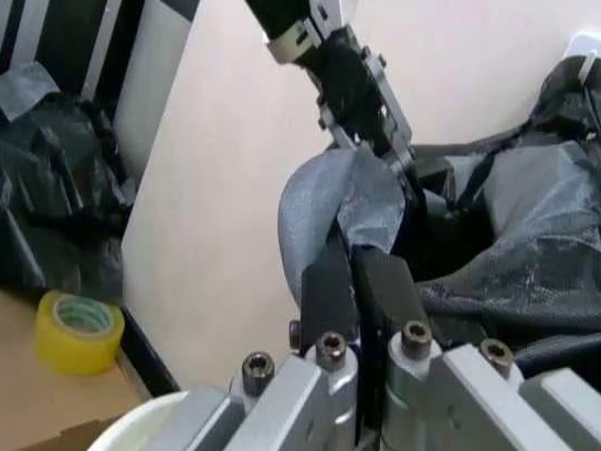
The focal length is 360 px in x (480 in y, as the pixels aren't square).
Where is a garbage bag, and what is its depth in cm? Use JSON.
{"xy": [45, 189], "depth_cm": 67.9}
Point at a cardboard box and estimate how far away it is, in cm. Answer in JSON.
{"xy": [33, 418], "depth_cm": 45.5}
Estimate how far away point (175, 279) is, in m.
0.66
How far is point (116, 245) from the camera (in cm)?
74.8
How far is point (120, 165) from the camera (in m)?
0.90
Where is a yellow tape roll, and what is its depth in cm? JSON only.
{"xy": [65, 341], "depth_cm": 52.5}
